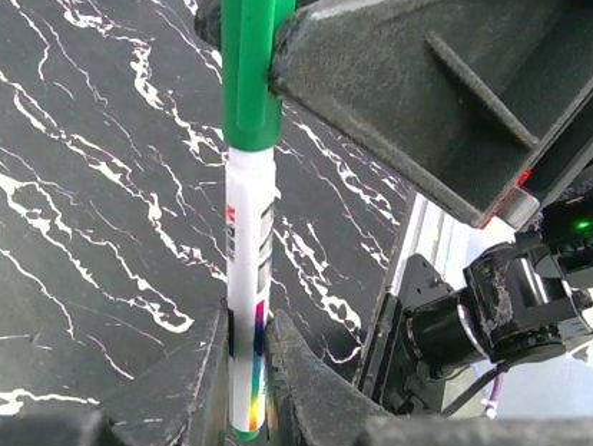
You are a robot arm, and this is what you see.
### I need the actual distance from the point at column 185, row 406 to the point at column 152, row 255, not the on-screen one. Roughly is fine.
roughly 282 millimeters

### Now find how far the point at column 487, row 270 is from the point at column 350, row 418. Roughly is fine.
roughly 382 millimeters

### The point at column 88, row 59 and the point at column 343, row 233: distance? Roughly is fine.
roughly 257 millimeters

